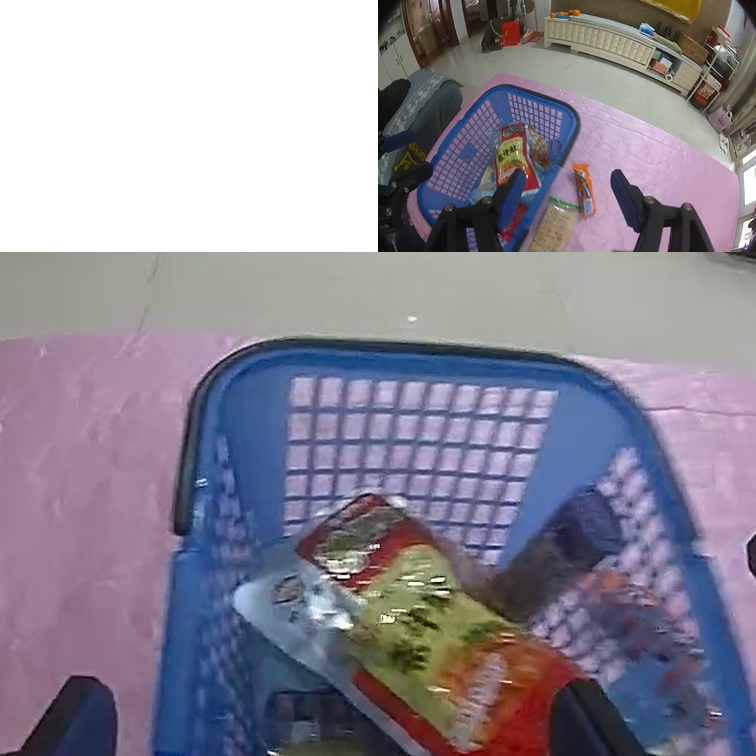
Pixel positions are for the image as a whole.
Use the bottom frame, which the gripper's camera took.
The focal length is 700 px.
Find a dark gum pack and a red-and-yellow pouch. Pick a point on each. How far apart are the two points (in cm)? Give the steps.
Dark gum pack: at (557, 549), depth ≈ 26.7 cm
Red-and-yellow pouch: at (421, 646), depth ≈ 24.2 cm
Gap across the image ≈ 6.7 cm
Depth gap = 26.7 − 24.2 = 2.5 cm
Total distance = √(gap across the image² + depth gap²) = √(6.7² + 2.5²) = 7.2 cm
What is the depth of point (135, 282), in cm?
119.0
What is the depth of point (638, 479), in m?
0.242
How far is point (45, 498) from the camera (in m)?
0.357
